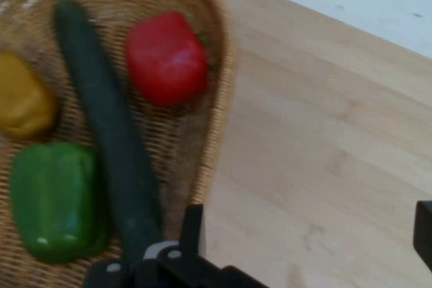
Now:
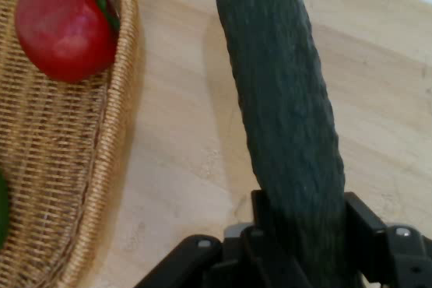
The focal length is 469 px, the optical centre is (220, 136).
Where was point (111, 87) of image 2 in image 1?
[215, 106]
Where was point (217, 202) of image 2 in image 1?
[286, 227]
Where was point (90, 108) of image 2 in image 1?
[173, 133]
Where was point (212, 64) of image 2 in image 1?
[285, 107]
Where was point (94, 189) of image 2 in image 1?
[198, 190]
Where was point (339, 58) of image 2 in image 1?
[399, 113]
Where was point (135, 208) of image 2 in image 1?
[208, 226]
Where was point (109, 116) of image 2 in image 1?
[212, 130]
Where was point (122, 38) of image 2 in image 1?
[226, 68]
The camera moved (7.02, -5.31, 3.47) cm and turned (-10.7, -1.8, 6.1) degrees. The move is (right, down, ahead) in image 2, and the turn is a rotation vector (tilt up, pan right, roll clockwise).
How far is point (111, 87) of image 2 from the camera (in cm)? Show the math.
Match in image 1: (215, 106)
Lens distortion: small
Corrected for the turn = (215, 106) rotated by (10.7, 1.8, -6.1) degrees = (222, 16)
Parallax in x = 222 - 111 = 111 px
Pixels from centre = 222 - 220 = 2 px
Depth = (focal length * move right - pixels from centre * move ahead) / parallax = (469 * 7.02 - 2 * 3.47) / 111 = (3292.38 - 6.94) / 111 = 3285.44 / 111 = 29.6 cm
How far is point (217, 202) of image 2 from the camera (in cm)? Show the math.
Match in image 1: (286, 227)
Lens distortion: small
Corrected for the turn = (286, 227) rotated by (10.7, 1.8, -6.1) degrees = (304, 131)
Parallax in x = 304 - 217 = 87 px
Pixels from centre = 304 - 220 = 84 px
Depth = (focal length * move right - pixels from centre * move ahead) / parallax = (469 * 7.02 - 84 * 3.47) / 87 = (3292.38 - 291.48) / 87 = 3000.9 / 87 = 34.5 cm
